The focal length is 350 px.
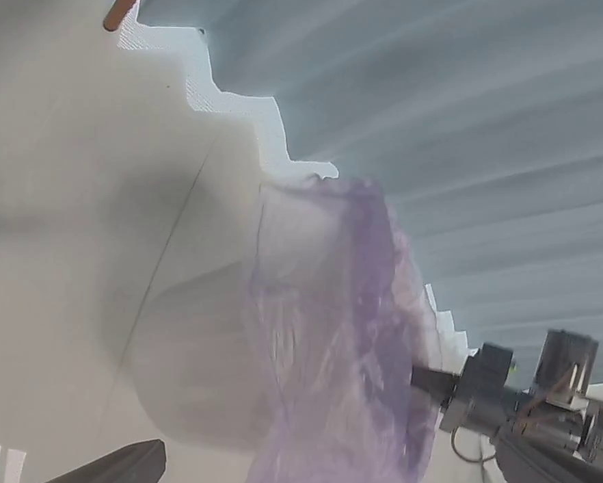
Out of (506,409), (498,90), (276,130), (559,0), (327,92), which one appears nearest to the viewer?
(506,409)

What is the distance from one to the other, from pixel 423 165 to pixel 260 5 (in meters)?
0.437

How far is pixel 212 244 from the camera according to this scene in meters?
0.580

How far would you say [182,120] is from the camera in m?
0.581

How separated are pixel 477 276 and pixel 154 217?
2.833 feet

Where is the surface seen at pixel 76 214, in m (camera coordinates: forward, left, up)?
(0.418, 0.292, 0.039)

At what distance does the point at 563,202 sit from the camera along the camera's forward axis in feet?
2.186

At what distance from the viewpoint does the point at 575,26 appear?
0.408 meters

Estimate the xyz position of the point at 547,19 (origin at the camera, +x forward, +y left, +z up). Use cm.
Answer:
(42.2, -36.8, 35.0)

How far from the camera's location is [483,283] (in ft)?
3.142

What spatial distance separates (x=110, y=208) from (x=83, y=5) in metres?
0.343

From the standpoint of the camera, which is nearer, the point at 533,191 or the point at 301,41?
the point at 301,41

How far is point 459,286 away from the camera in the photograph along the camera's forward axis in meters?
1.004

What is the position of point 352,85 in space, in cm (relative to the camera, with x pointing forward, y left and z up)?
(60.6, -8.9, 28.0)

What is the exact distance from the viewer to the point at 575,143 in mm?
554

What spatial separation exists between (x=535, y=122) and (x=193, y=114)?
616mm

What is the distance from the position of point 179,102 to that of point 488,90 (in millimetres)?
526

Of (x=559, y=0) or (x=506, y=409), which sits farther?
(x=559, y=0)

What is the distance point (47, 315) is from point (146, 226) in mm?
184

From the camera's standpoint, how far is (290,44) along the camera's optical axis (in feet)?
1.854

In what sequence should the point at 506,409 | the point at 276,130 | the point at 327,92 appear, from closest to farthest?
the point at 506,409 → the point at 327,92 → the point at 276,130

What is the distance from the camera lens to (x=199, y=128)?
61.3cm

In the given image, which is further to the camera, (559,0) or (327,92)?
(327,92)
